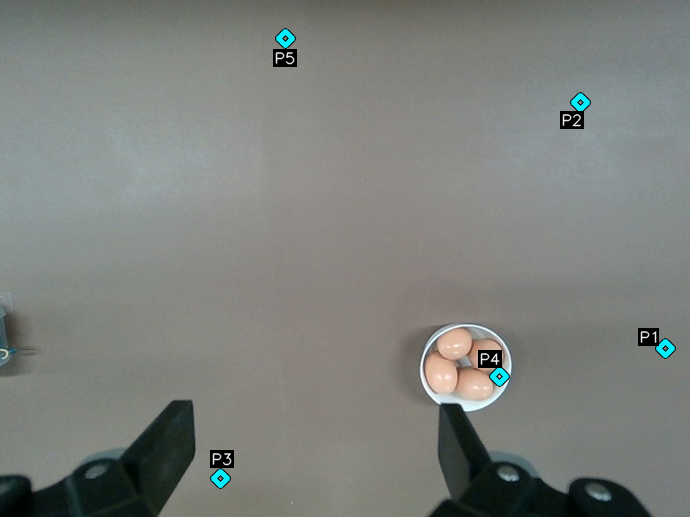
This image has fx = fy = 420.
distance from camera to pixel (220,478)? approximately 61.2 cm
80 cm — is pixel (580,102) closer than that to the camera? yes
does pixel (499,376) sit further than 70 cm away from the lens no
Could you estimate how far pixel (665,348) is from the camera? approximately 57.6 cm
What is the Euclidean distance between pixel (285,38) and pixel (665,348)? approximately 66.7 cm
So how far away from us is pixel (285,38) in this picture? approximately 53.5 cm
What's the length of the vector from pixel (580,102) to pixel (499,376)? approximately 37.3 cm
